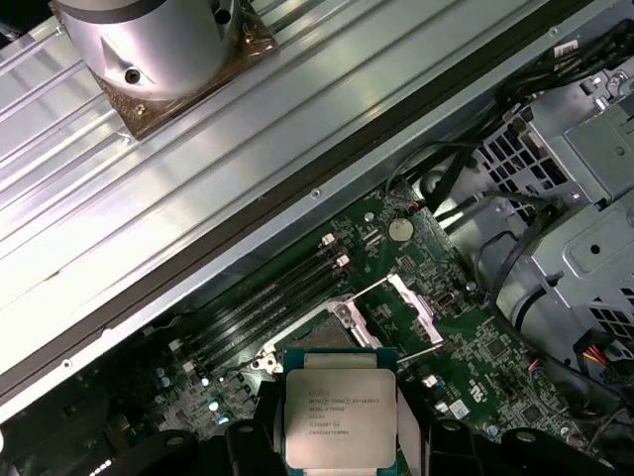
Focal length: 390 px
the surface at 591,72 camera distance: 0.229 meters
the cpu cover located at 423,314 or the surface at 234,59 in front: The cpu cover located at 423,314
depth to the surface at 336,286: 0.324 meters
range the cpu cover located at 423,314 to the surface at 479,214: 0.123 meters
